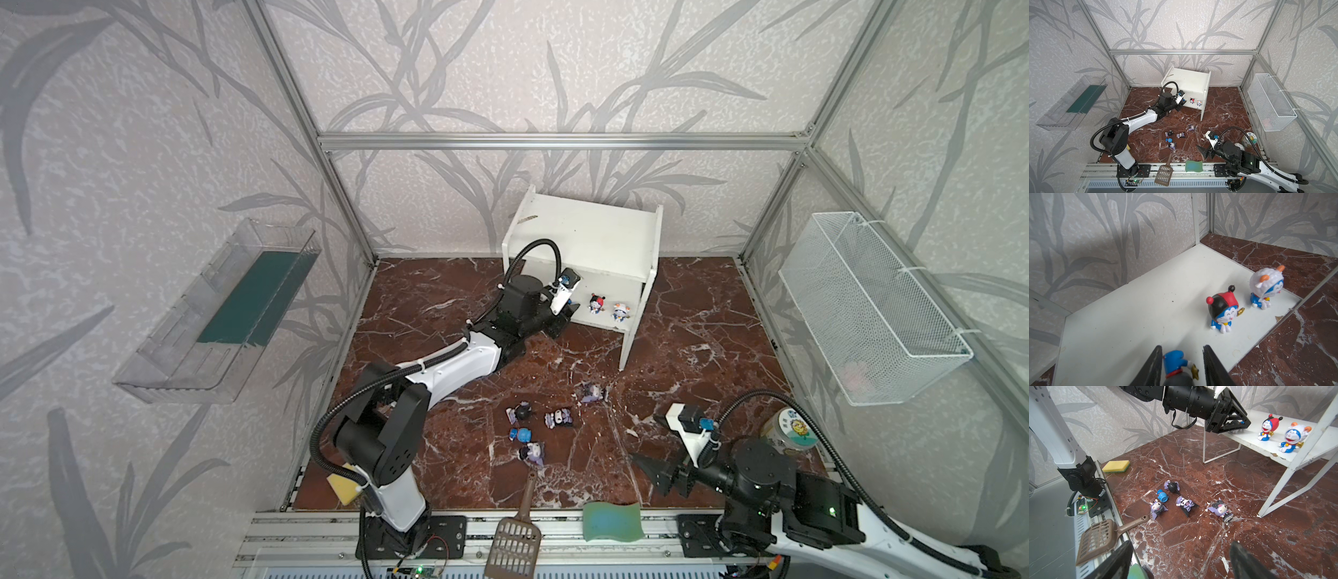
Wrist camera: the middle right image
How far do you reckon the grey-headed blue toy at (1174, 362) is from the red-black-headed toy at (1222, 310)? In centimeters, please. The distance is about 6.0 centimeters.
What's the depth to the white-headed toy at (1264, 288)? In centimeters, please. About 11.0 centimeters from the camera.
Could you estimate how far the red-black-headed toy at (1222, 310) is from the camera? In centimeters, please. Close to 10.0 centimeters.
Say the depth of the grey-headed blue toy at (1174, 362). In centimeters, please. Approximately 9.3 centimeters.
How far back is the point at (1211, 286) relative to the point at (1220, 318), as seen by the camera? In centimeters, please. Around 7.2 centimeters deeper.
Tell me if the point at (1145, 289) is farther away than the point at (1168, 325). True or false? true
